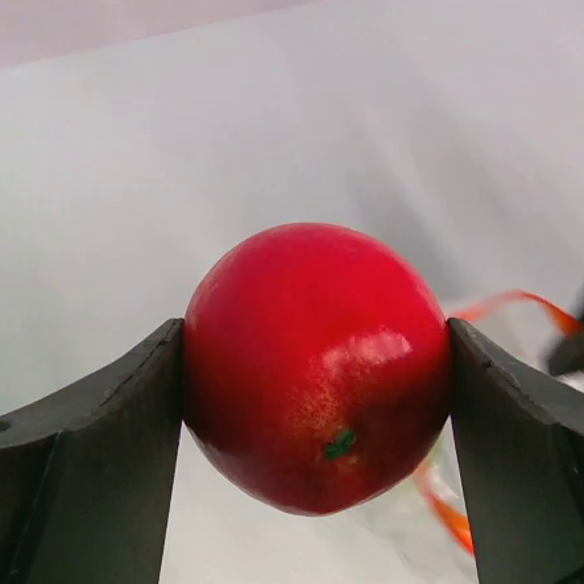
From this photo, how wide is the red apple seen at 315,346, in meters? 0.064 meters
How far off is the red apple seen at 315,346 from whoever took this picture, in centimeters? 10.9 centimeters
